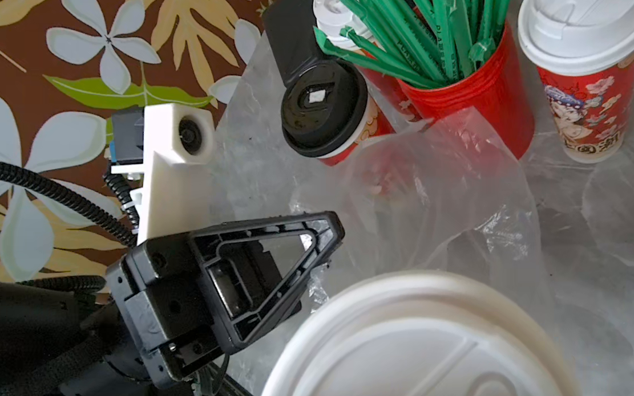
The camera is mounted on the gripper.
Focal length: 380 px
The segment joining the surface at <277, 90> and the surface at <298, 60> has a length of 12.8 centimeters.
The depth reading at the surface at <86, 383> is 26.3 centimeters.
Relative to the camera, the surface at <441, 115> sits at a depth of 33.6 centimeters.
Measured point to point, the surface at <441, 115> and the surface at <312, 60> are 28.8 centimeters apart.
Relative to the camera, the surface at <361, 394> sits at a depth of 8.8 centimeters.
